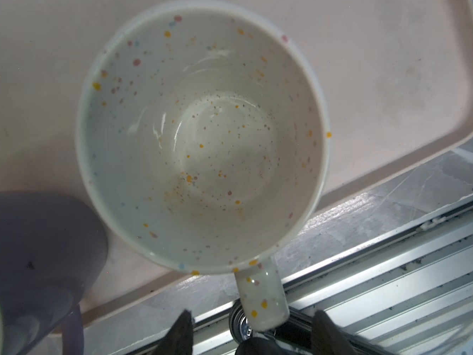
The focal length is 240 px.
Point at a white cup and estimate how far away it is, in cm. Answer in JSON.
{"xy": [201, 129], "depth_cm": 16.7}
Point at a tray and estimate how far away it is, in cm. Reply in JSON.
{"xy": [390, 41], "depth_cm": 17.0}
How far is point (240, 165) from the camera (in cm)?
17.1
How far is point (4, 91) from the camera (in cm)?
16.6
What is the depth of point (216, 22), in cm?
8.2
